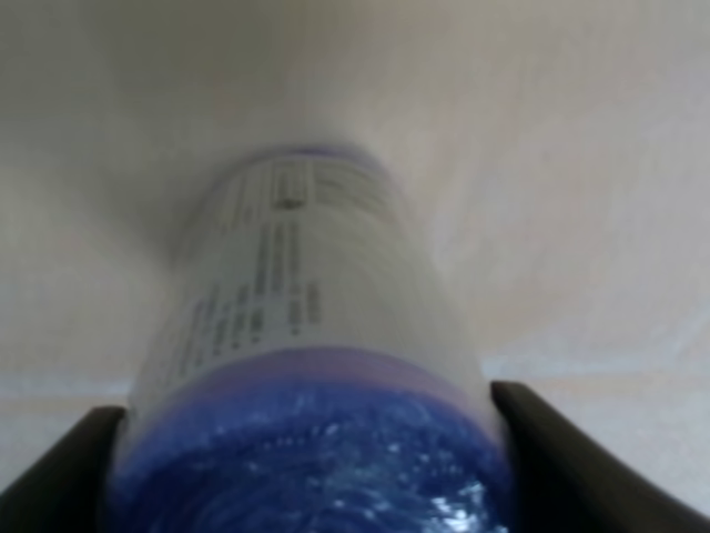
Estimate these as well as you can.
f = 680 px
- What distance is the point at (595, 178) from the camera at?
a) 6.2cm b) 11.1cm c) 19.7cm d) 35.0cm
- c
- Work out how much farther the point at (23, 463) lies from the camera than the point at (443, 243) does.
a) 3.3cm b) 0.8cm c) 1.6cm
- a
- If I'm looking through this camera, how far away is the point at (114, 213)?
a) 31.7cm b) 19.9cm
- b
